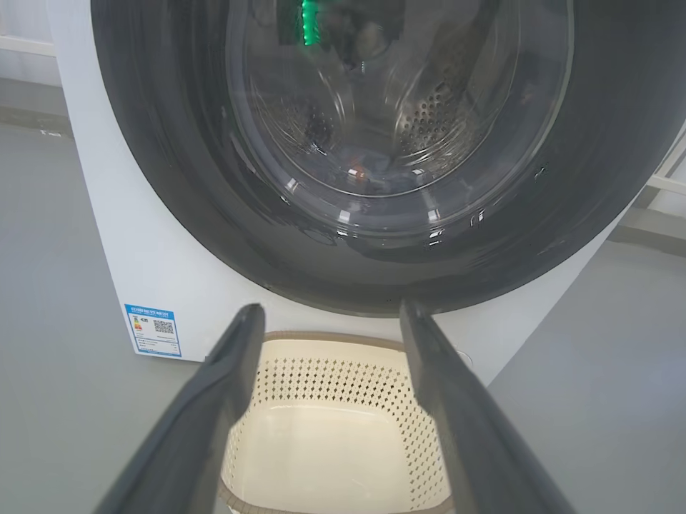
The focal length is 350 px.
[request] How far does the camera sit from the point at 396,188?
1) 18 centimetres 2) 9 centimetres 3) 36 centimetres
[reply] 3) 36 centimetres
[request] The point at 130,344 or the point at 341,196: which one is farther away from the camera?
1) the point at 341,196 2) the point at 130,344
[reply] 2) the point at 130,344
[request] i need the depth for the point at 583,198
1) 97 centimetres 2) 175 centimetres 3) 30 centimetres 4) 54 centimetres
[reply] 3) 30 centimetres
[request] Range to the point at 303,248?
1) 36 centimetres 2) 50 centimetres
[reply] 1) 36 centimetres
